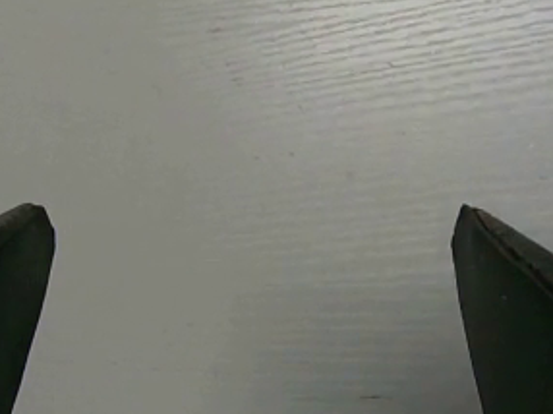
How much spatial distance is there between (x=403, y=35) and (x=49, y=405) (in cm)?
21.1

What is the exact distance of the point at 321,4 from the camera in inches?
10.86

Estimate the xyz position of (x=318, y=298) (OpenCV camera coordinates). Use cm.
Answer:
(1.5, 3.4, 28.5)

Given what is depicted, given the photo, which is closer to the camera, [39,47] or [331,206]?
[331,206]

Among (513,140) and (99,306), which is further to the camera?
(99,306)

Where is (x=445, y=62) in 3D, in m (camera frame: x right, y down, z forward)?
(0.059, -0.051, 0.263)

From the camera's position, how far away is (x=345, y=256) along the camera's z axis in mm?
280

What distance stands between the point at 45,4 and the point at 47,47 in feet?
0.06

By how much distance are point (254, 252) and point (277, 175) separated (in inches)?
1.22

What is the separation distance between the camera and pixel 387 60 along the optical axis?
0.27 metres

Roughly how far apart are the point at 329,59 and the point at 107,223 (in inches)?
4.48

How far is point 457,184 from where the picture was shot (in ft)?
0.87

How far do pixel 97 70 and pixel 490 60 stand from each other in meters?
0.16

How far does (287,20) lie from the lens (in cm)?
28.1

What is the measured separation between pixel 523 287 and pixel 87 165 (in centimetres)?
23.5

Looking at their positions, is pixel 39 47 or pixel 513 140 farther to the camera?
pixel 39 47

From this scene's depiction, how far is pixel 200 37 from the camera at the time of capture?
29.3 centimetres

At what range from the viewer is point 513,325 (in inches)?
4.54

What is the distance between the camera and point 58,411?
1.070ft

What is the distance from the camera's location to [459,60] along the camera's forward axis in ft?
0.86

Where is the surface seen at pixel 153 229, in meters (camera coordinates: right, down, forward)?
(-0.049, 0.008, 0.306)
